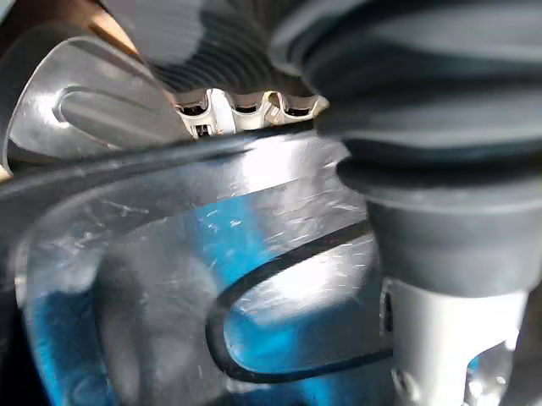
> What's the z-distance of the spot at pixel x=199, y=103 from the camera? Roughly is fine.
About 11 centimeters.
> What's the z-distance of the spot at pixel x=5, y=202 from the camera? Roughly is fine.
About 9 centimeters.
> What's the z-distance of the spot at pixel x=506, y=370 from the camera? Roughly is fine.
About 6 centimeters.
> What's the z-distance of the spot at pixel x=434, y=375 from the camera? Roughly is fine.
About 6 centimeters.
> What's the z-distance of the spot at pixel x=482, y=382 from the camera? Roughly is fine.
About 6 centimeters.
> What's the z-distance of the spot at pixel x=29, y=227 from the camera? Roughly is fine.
About 11 centimeters.
